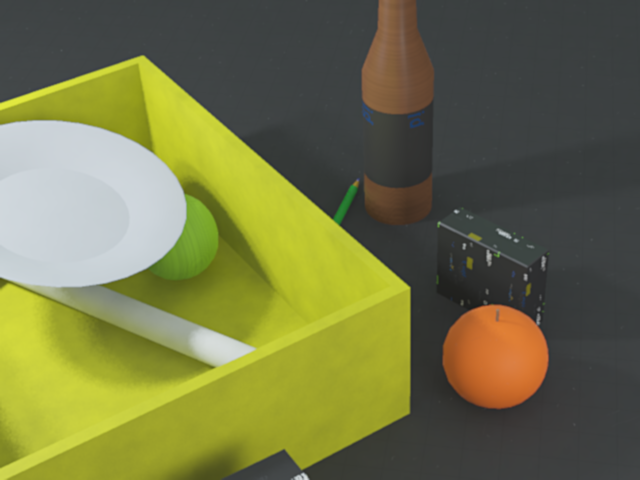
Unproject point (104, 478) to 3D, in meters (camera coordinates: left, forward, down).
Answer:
(0.132, 0.748, 0.146)

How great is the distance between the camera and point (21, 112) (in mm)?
1040

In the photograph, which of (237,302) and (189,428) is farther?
(237,302)

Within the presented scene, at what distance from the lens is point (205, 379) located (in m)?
0.76

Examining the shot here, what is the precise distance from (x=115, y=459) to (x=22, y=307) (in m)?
0.30

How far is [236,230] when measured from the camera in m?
1.03

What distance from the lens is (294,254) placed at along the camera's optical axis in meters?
0.94

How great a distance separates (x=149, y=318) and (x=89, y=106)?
23.0 cm

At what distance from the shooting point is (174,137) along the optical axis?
3.521 feet

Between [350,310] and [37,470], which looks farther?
[350,310]

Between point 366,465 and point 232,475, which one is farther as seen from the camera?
point 366,465

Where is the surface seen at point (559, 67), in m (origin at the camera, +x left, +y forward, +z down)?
(-0.252, 1.279, -0.181)

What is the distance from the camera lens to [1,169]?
3.247 feet

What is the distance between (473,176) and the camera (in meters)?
1.13

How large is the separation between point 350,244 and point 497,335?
0.399ft

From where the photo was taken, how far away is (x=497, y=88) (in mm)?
1251

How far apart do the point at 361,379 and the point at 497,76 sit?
52.9cm

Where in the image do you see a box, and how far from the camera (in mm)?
(489, 266), 937 mm
